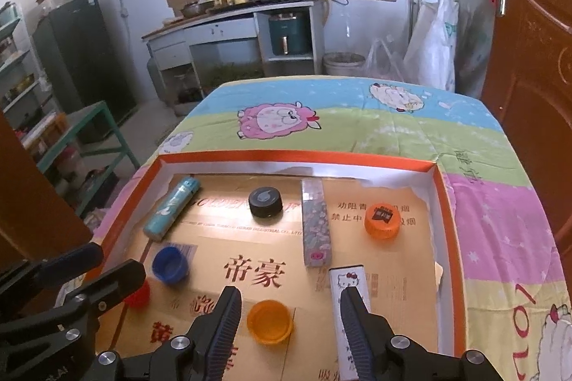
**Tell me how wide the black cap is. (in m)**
0.028 m

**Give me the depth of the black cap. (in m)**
0.221 m

